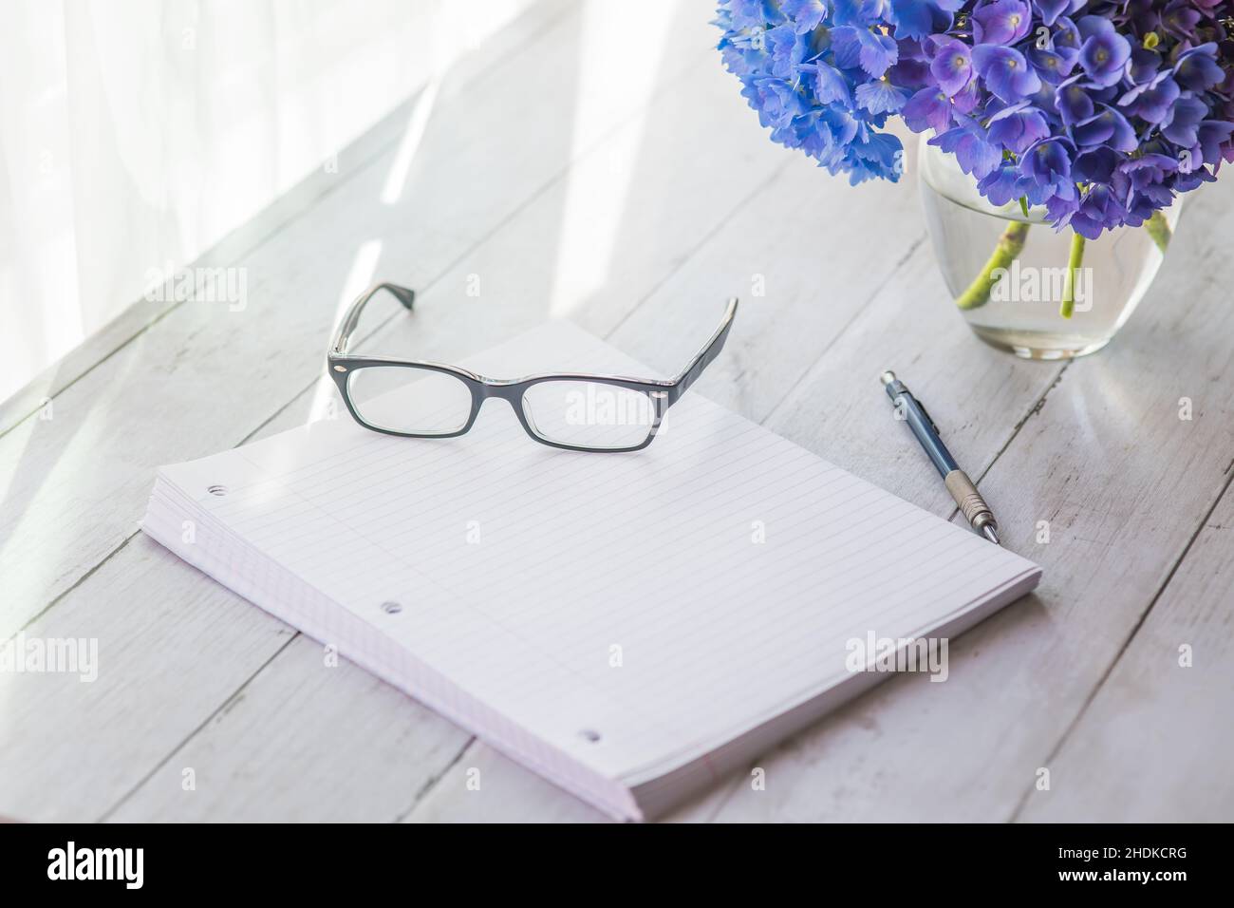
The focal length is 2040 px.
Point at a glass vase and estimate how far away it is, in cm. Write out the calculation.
Position in the image: (1036, 267)
Endpoints: (926, 222), (1134, 309)
Span in the image = sqrt((1134 - 926)**2 + (309 - 222)**2) = 225 px
Physical span ~ 9.5 cm
Distance from the camera = focal length * physical span / span in the image = 2040 * 9.5 / 225 = 86.1 cm
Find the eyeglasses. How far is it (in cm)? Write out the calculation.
Position in the image: (531, 394)
Endpoints: (331, 376), (671, 406)
Span in the image = sqrt((671 - 331)**2 + (406 - 376)**2) = 341 px
Physical span ~ 13.7 cm
Distance from the camera = focal length * physical span / span in the image = 2040 * 13.7 / 341 = 82.0 cm
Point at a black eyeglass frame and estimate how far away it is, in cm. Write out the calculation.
Position in the image: (514, 387)
Endpoints: (326, 361), (689, 387)
Span in the image = sqrt((689 - 326)**2 + (387 - 361)**2) = 364 px
Physical span ~ 14.3 cm
Distance from the camera = focal length * physical span / span in the image = 2040 * 14.3 / 364 = 80.1 cm
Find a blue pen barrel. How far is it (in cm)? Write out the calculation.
Position in the image: (921, 426)
Endpoints: (891, 382), (950, 471)
Span in the image = sqrt((950 - 891)**2 + (471 - 382)**2) = 107 px
Physical span ~ 4.4 cm
Distance from the camera = focal length * physical span / span in the image = 2040 * 4.4 / 107 = 83.9 cm
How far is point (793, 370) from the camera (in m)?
0.89
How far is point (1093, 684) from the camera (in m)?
0.72
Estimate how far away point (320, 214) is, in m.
1.02
